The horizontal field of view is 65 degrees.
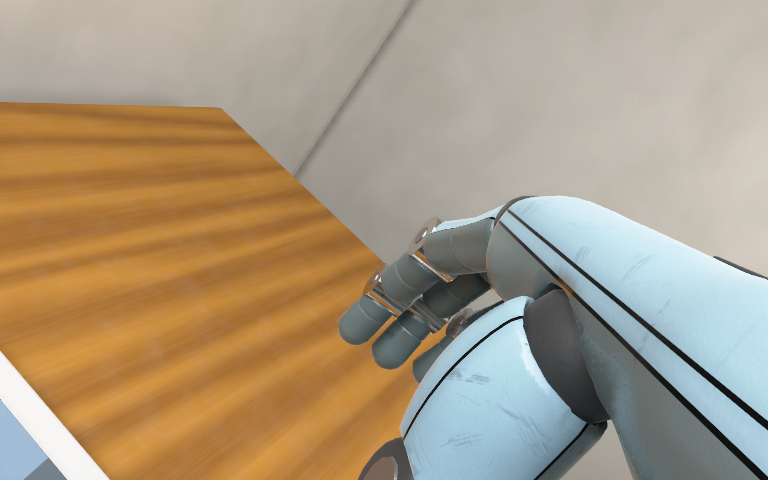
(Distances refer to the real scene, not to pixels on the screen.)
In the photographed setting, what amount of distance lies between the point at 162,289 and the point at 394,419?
0.459 metres

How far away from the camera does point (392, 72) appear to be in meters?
2.408

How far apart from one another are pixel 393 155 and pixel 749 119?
1.262m

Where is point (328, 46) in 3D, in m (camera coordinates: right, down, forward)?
(-0.193, -0.674, 2.088)

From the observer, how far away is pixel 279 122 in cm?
221.4

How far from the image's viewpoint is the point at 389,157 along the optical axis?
248.0 cm

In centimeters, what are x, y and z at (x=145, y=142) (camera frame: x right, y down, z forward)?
(-50.5, -20.7, 127.1)

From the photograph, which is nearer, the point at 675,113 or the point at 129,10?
the point at 129,10

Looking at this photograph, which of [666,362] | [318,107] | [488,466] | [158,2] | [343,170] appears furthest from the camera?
[343,170]

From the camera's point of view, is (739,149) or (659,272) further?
(739,149)

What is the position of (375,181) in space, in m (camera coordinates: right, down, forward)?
(-0.036, -0.246, 2.526)

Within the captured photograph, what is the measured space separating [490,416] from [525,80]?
7.378 feet

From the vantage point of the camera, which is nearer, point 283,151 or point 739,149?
point 739,149

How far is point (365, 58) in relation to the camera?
238.0 cm

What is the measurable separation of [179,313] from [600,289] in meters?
0.932

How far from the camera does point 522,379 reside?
10.2 cm

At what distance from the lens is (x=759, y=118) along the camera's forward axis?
1935 millimetres

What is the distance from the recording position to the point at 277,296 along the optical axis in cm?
113.9

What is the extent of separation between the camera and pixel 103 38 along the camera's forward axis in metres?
1.312

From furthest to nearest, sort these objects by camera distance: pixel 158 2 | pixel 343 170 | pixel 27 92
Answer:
pixel 343 170, pixel 158 2, pixel 27 92

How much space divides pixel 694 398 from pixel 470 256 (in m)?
0.109

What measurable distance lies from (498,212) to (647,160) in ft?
7.020

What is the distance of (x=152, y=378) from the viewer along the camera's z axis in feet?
2.708
